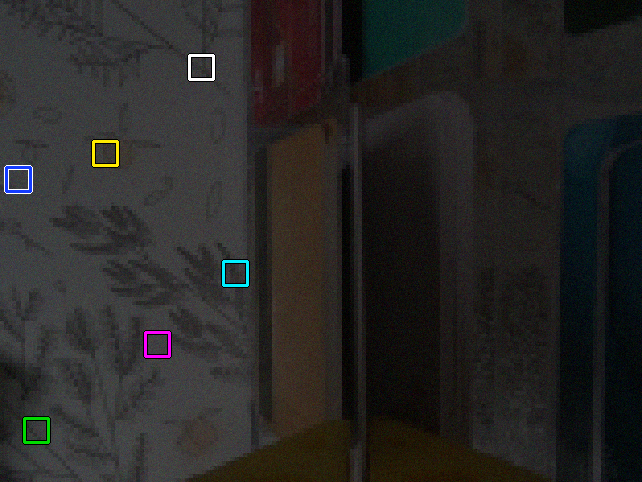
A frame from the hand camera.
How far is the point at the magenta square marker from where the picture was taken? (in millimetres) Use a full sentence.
The point at the magenta square marker has a depth from the camera of 165 millimetres.

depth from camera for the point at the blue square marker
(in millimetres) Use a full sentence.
The point at the blue square marker lies at roughly 164 millimetres from the camera.

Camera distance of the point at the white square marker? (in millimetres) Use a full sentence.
The depth at the point at the white square marker is 164 millimetres.

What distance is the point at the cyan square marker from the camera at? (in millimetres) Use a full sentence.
The point at the cyan square marker is at a depth of 165 millimetres.

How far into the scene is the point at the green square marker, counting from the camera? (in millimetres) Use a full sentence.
The camera's distance to the point at the green square marker comes out to 165 millimetres.

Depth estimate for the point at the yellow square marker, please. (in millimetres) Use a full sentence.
The depth at the point at the yellow square marker is 164 millimetres.

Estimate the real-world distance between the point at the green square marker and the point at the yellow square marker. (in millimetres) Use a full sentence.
A string stretched from the point at the green square marker to the point at the yellow square marker would measure 97 millimetres.

